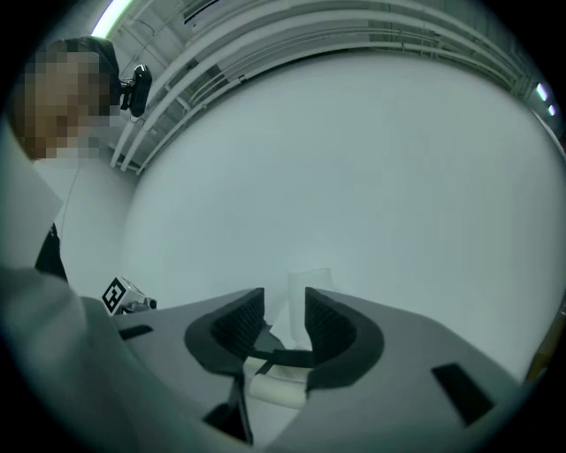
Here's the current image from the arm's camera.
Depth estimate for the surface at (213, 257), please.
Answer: 325 millimeters from the camera.
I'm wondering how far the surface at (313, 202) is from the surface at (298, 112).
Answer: ~391 millimeters
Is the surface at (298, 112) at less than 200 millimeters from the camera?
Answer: No.
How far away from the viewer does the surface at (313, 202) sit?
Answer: I'd say 275 millimeters.
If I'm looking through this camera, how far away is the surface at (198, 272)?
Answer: Somewhere near 329 millimeters.
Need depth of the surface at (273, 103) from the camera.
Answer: Its depth is about 504 millimeters.
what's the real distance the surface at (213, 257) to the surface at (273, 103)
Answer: It's about 701 millimeters.
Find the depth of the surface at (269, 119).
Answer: 455 millimeters from the camera.
